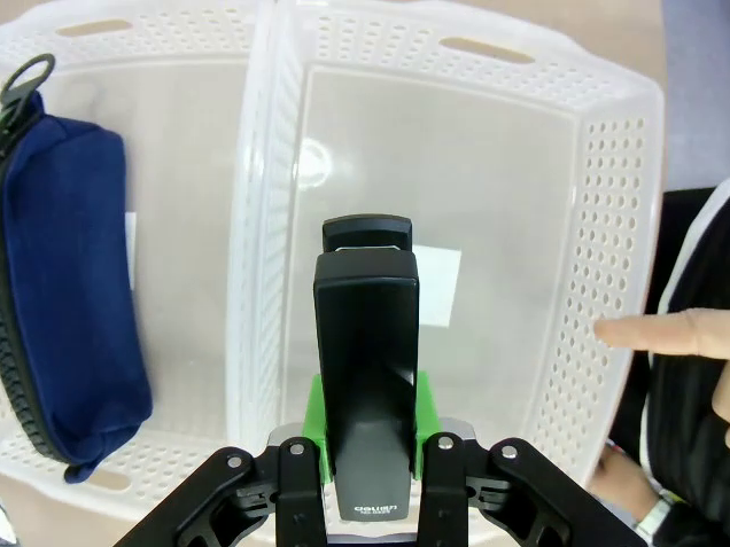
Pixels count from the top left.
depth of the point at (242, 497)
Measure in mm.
I'd say 92 mm.

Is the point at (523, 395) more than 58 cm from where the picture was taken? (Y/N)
N

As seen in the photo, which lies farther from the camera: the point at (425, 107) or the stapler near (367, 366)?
The point at (425, 107).

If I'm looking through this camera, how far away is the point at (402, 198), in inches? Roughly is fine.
10 in.

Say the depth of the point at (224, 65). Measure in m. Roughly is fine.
Close to 0.22 m.

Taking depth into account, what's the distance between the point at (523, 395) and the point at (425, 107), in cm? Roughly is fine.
21 cm or so.

